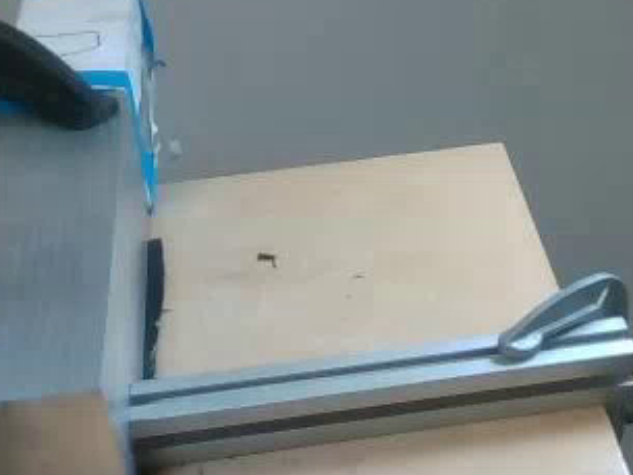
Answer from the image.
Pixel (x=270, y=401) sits 59 cm from the camera.
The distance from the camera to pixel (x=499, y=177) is 80 cm.
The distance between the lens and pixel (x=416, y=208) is 78 cm.
